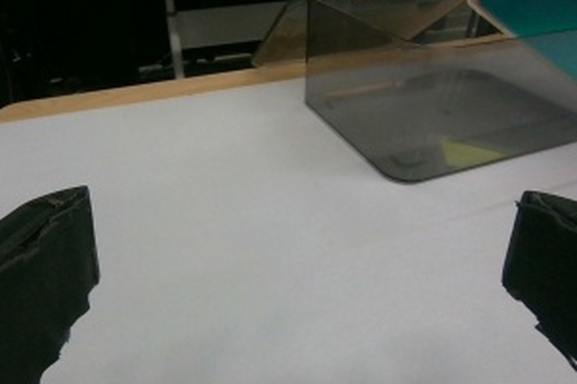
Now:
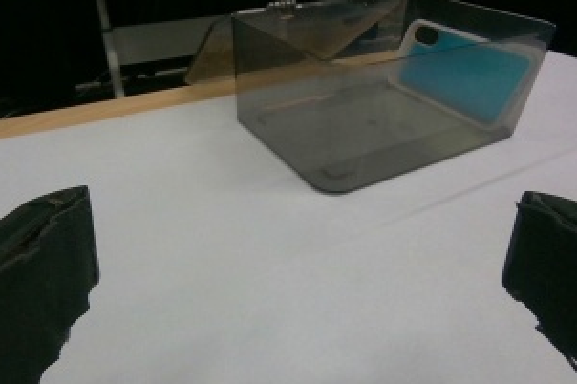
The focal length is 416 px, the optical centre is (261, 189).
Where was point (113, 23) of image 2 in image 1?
[178, 8]
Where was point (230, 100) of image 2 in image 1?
[298, 83]
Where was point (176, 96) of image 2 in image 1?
[243, 78]
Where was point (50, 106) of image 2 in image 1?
[114, 86]
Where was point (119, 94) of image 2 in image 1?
[179, 77]
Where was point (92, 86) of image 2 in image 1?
[154, 69]
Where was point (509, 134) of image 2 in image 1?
out of view
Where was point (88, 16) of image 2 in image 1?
out of view
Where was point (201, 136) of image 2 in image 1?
[268, 118]
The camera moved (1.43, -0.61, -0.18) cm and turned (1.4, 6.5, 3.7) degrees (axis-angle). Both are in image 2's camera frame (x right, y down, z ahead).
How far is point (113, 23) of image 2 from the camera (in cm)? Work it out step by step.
Match in image 1: (178, 8)
Lens distortion: small
With the camera's turn undone = (178, 8) rotated by (-1.4, -6.5, -3.7) degrees = (117, 22)
Shift in x = 117 - 113 = 4 px, too small to triangulate
Depth by eye: about 161.7 cm
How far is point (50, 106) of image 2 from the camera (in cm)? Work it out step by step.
Match in image 1: (114, 86)
Lens distortion: small
With the camera's turn undone = (114, 86) rotated by (-1.4, -6.5, -3.7) degrees = (53, 104)
Shift in x = 53 - 50 = 3 px, too small to triangulate
Depth by eye: about 161.5 cm
